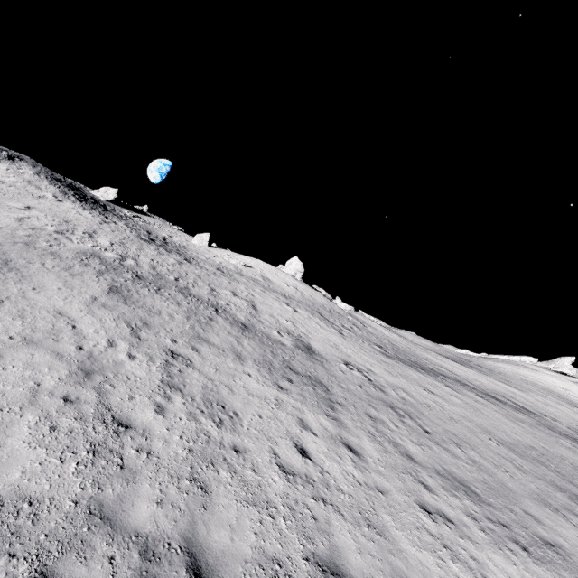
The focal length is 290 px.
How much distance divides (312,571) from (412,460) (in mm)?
6235

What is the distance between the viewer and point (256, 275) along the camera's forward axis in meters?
36.3

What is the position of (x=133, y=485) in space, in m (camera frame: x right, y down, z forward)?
(-2.89, 3.64, 5.36)

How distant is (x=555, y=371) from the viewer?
218ft

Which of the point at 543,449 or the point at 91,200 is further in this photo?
the point at 91,200

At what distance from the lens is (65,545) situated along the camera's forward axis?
13.4 ft

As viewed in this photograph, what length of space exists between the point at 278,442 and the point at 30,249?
15.6m

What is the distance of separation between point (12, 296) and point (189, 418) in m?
7.82

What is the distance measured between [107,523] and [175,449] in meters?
1.99

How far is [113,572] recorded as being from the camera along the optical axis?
401 cm

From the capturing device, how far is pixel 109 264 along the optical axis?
17.6m

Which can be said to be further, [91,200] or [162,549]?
[91,200]

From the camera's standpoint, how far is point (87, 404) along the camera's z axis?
6.78 m

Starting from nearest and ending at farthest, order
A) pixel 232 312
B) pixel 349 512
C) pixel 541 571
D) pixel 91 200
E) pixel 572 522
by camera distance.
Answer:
1. pixel 349 512
2. pixel 541 571
3. pixel 572 522
4. pixel 232 312
5. pixel 91 200

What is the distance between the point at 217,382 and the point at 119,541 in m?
5.59

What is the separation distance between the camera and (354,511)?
6852mm

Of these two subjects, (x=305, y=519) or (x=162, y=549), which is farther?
(x=305, y=519)

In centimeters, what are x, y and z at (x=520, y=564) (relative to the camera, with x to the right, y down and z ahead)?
(581, 692, 725)

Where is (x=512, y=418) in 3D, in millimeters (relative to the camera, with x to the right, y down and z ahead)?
(15819, 9172, 20453)

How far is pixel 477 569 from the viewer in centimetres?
661

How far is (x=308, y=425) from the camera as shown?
9.58 meters

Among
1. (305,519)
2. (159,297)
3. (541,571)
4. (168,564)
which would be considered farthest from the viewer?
(159,297)

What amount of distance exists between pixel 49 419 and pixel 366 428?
9.60 meters
